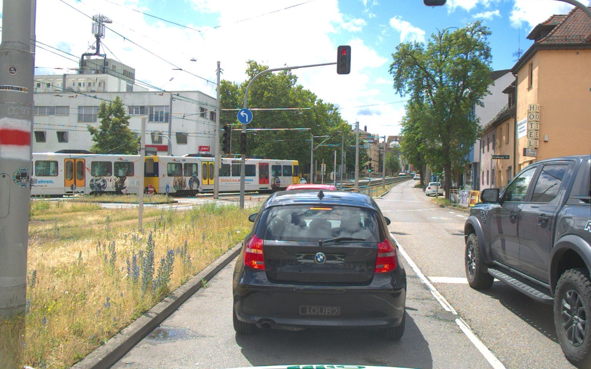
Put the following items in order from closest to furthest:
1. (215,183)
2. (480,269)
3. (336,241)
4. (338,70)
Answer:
(336,241) → (480,269) → (338,70) → (215,183)

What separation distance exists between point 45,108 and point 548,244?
8047cm

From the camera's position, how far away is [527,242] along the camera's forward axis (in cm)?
573

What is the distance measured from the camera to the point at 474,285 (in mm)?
7636

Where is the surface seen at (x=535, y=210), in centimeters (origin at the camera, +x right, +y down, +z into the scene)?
(271, 32, 574)

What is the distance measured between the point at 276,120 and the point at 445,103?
39166mm

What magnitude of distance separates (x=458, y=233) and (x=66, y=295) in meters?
12.5

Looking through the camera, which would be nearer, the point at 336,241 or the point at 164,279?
the point at 336,241

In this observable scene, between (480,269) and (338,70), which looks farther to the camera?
(338,70)

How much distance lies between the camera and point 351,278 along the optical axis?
4.33 meters

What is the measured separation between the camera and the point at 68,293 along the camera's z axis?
5.40 m

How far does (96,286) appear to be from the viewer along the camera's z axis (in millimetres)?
6377

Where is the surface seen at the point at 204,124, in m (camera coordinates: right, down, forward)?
(-13.63, -7.69, 70.71)

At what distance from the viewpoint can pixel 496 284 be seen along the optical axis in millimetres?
6769

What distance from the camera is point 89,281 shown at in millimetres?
6353

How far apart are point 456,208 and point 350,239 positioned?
27734 millimetres

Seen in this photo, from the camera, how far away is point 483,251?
7204 millimetres

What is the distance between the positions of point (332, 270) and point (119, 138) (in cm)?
6016

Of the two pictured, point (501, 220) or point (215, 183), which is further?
point (215, 183)

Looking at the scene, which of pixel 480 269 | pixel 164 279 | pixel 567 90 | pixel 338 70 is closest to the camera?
pixel 164 279

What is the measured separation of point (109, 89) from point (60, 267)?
78627mm

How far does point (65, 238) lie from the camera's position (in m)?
11.0

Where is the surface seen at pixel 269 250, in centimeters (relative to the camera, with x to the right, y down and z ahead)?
(-28, 59, 448)
